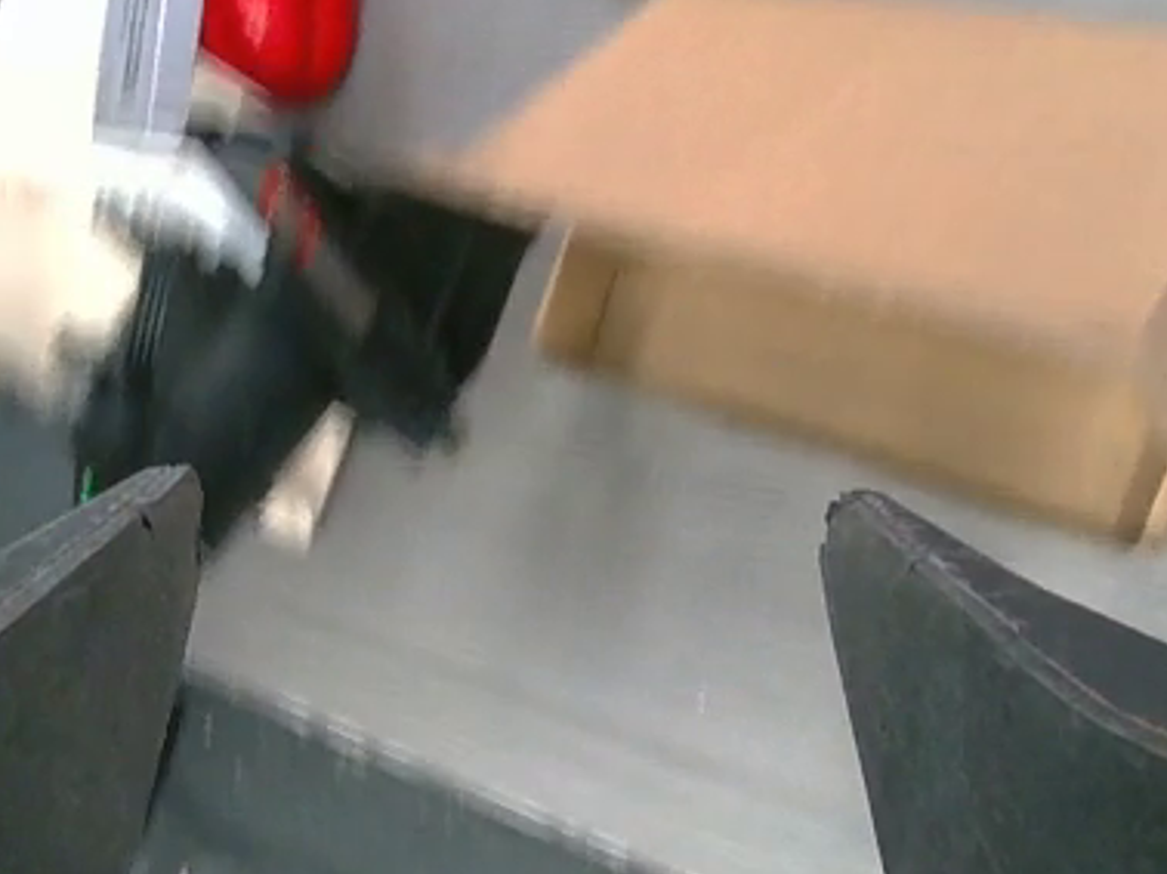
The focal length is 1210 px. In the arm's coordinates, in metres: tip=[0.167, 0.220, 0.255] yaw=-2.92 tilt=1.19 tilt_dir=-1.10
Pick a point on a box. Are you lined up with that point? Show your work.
Box: pixel (952, 245)
Spot straight below the gripper: (963, 605)
Gap right in the picture: about 0.025 m
Gap up in the picture: about 0.075 m
Picture right, in the arm's axes = (cos(yaw), sin(yaw)) = (cos(-2.92), sin(-2.92)) = (-0.976, -0.220)
Picture up, in the arm's axes = (-sin(yaw), cos(yaw)) = (0.220, -0.976)
Move = gap right * picture right + gap up * picture up = 0.025 * (-0.976, -0.220) + 0.075 * (0.220, -0.976) = (-0.008, -0.079) m
Target = tip + move = (0.167, 0.220) + (-0.008, -0.079) = (0.159, 0.141) m
Distance to move = sqrt((-0.008)^2 + (-0.079)^2) = 0.079 m
Lined up (within 0.02 m)? 0.079 >= 0.02, so no
